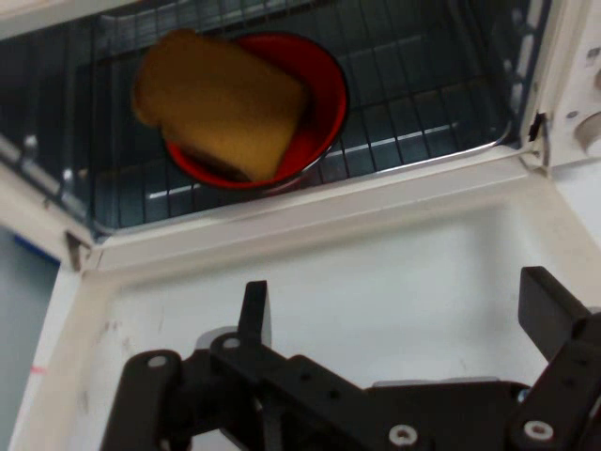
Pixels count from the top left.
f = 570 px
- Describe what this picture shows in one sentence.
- A black gripper is in front of a small white oven with its door open, and inside, on a wire rack, is a red bowl holding what looks like a slice of bread.
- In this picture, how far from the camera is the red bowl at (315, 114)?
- about 522 millimetres
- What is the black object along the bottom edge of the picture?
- It is a gripper with two jaws.
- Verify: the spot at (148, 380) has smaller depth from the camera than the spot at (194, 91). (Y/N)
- Y
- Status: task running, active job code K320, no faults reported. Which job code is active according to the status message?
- The active job code is K320.
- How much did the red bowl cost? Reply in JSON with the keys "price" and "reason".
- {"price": null, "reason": "The photo can't show what the bowl cost."}
